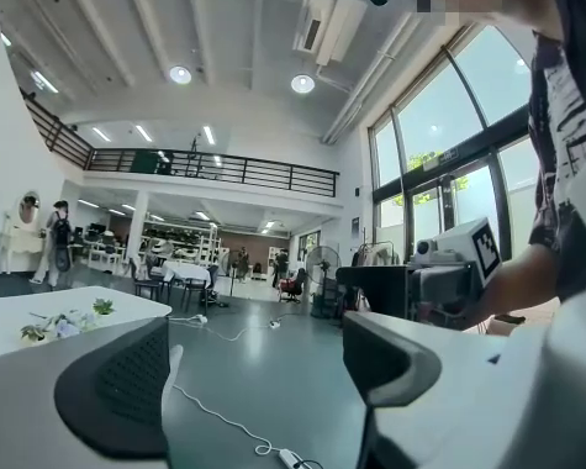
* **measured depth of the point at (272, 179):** 5.02m
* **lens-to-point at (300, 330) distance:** 2.97m
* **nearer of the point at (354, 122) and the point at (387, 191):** The point at (387, 191)
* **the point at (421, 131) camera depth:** 2.91m
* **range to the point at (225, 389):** 1.19m
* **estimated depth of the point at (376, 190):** 4.02m
